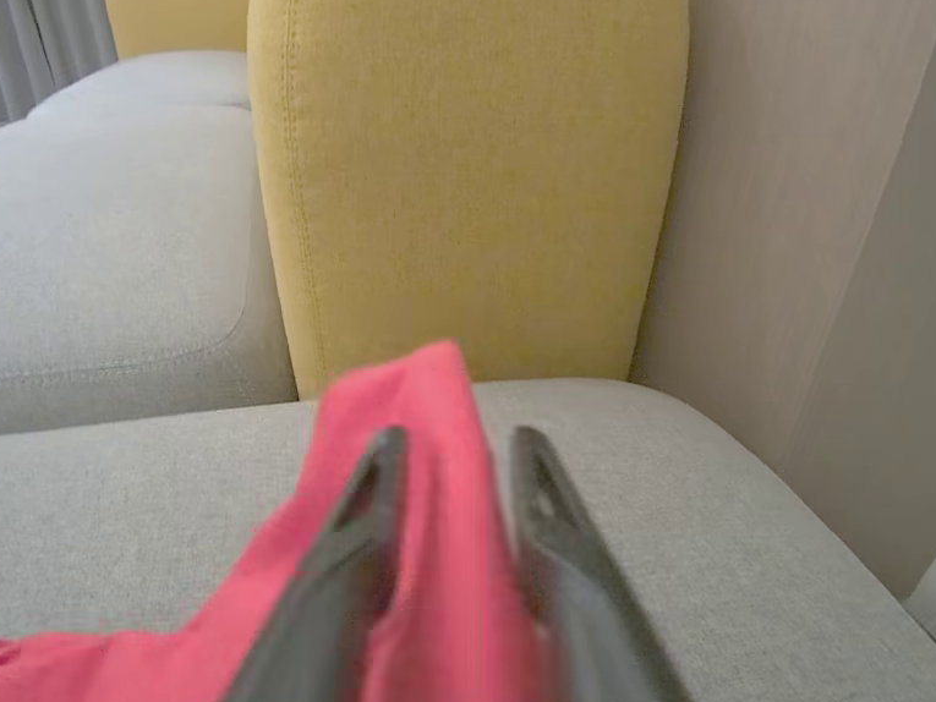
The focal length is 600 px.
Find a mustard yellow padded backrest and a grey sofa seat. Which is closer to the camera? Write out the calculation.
Mustard yellow padded backrest: at (470, 29), depth ≈ 36.9 cm
Grey sofa seat: at (74, 527), depth ≈ 27.9 cm
Depths: 27.9 < 36.9
Closer: grey sofa seat
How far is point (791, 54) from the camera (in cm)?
34.9
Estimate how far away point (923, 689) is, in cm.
23.4
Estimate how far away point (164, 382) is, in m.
0.506
